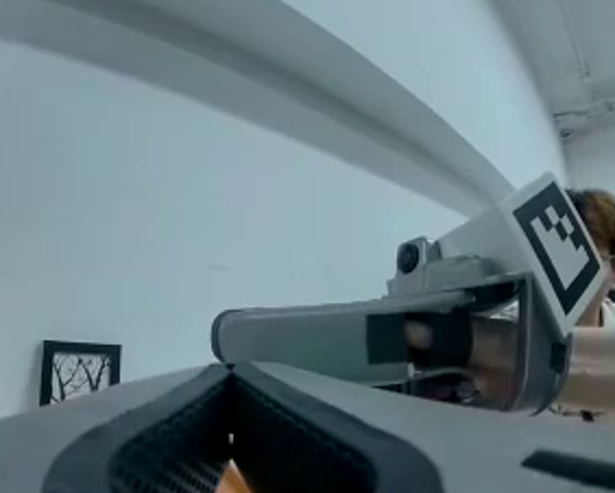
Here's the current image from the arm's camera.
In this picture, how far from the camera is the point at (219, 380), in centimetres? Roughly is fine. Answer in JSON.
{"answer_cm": 10}
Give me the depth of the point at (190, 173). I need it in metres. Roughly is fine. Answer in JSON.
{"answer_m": 0.52}
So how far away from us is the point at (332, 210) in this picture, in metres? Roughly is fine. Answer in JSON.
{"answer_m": 0.78}
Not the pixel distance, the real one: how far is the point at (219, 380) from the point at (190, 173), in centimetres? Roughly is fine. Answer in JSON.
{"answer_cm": 49}
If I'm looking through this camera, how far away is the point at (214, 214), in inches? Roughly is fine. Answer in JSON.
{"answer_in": 22}
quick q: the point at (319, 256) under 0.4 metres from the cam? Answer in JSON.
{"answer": false}
